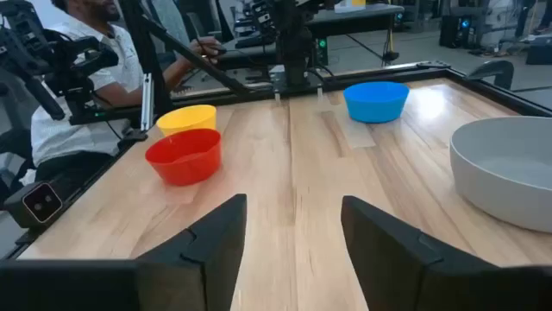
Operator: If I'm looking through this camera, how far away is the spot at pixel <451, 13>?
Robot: The spot at pixel <451, 13> sits about 375.2 centimetres away.
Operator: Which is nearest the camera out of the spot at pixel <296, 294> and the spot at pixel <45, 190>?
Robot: That would be the spot at pixel <296, 294>.
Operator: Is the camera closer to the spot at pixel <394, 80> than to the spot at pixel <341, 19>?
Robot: yep
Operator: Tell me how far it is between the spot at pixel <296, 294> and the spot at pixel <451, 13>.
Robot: Around 471.5 centimetres, point to point.
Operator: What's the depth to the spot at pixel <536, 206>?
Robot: About 24.5 centimetres from the camera.
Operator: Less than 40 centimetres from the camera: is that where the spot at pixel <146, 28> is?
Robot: nope
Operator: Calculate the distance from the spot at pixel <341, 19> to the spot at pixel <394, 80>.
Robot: About 40.9 centimetres, straight-line.
